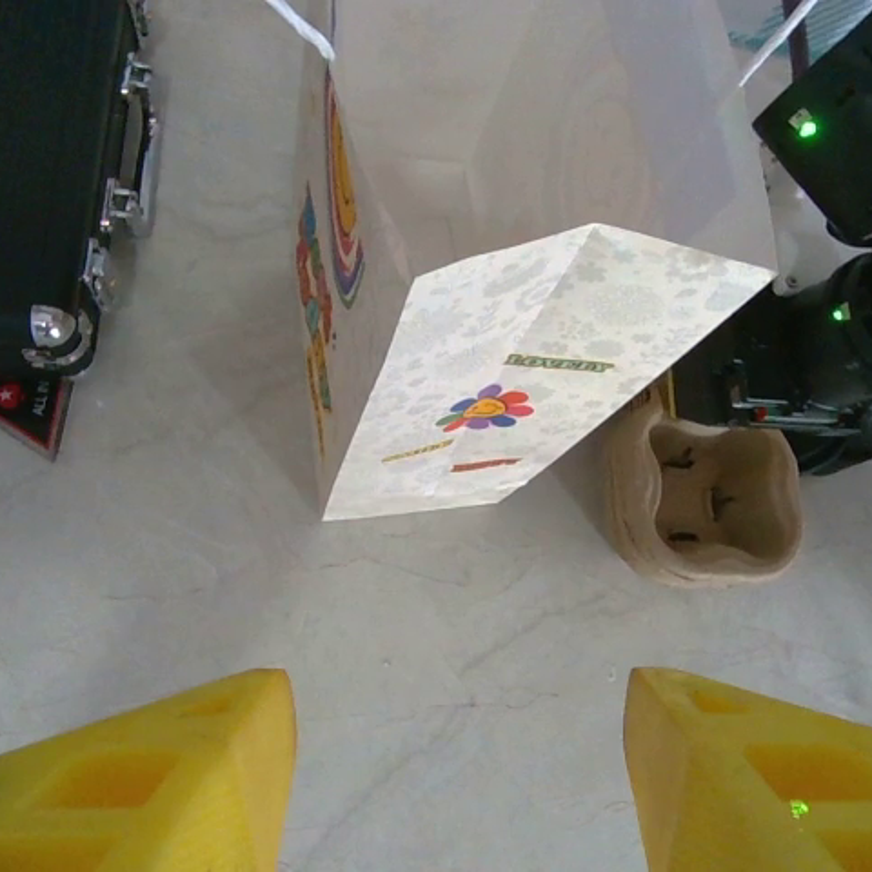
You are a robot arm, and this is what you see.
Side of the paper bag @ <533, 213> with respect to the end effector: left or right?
I'd say right.
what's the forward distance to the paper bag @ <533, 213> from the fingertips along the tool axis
I'd say 32.1 cm.
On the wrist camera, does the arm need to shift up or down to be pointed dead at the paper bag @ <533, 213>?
Camera frame says up.
